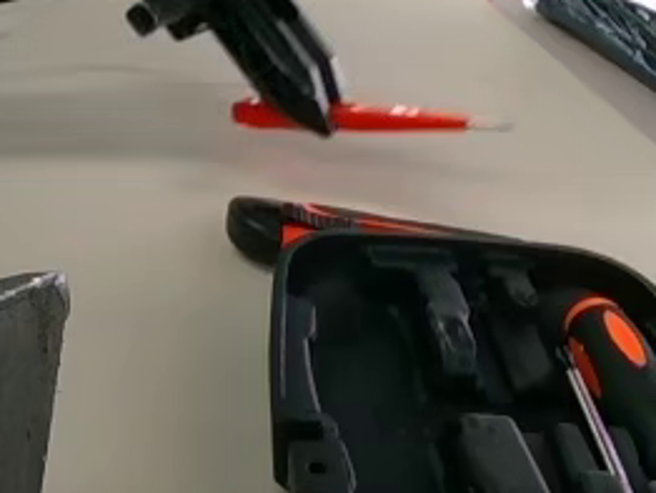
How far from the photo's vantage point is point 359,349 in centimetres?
32.1

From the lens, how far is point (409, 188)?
449 millimetres

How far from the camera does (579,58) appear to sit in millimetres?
692

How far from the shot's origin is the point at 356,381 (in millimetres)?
306

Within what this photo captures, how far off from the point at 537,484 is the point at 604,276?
11.7 cm

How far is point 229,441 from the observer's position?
289 millimetres

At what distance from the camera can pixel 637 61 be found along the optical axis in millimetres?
645

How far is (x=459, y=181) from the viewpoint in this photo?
0.466 metres

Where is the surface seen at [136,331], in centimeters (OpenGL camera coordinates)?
(-6.3, -2.8, -32.7)

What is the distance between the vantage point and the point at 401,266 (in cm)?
34.6

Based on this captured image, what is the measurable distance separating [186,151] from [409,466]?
0.214 m

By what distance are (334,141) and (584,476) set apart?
0.255 m

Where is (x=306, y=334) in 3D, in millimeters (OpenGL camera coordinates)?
(-6, -27, -302)

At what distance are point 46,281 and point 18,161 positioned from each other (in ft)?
1.097

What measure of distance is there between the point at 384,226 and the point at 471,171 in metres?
0.122

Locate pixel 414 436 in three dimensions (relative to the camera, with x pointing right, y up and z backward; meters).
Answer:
(0.026, -0.056, -0.293)

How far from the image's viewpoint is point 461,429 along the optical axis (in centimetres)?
27.6
